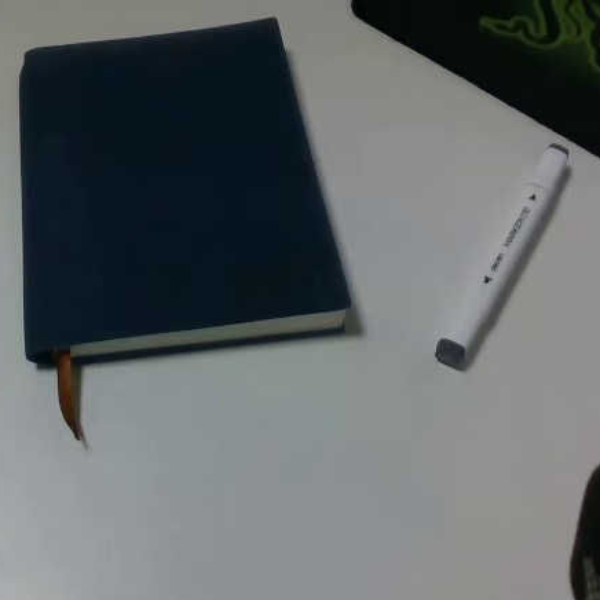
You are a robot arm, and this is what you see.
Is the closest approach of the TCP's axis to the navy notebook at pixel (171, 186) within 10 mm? No
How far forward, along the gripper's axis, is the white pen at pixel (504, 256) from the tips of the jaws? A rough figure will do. 300 mm
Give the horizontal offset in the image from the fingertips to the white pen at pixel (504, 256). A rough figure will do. Right: 152 mm
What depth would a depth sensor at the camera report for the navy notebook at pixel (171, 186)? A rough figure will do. 438 mm
